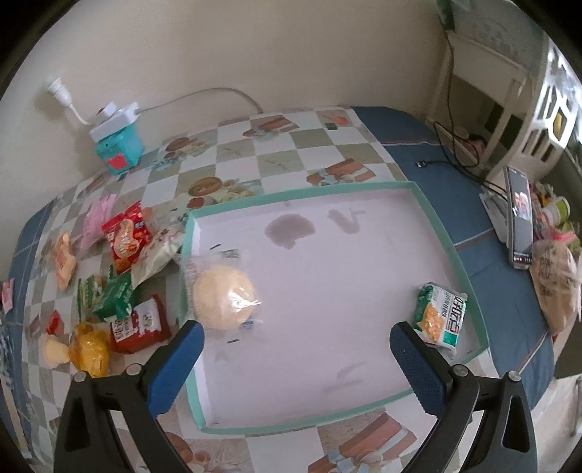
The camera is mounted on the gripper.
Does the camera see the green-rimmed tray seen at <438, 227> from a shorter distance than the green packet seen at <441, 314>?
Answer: No.
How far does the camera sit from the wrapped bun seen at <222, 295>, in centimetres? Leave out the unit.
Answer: 17.2
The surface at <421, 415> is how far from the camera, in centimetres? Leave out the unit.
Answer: 15.1
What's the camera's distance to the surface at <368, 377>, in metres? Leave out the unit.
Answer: 0.176
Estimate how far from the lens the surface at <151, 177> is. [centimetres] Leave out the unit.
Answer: 31.5
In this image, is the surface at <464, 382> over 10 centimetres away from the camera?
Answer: No.
